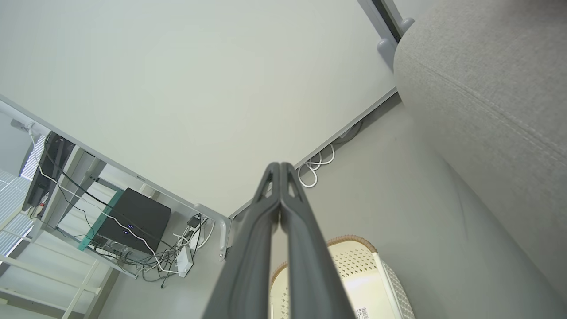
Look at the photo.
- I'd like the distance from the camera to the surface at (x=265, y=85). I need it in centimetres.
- The surface at (x=265, y=85) sits about 68.0 cm away.
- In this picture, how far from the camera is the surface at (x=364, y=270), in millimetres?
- About 491 mm.
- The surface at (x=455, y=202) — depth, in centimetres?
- About 47.2 cm from the camera.
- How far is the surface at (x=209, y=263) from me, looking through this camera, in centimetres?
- Roughly 107.2 cm from the viewpoint.
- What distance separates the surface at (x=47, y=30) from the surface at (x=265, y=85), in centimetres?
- Around 61.8 cm.
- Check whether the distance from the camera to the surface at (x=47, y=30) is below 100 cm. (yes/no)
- yes
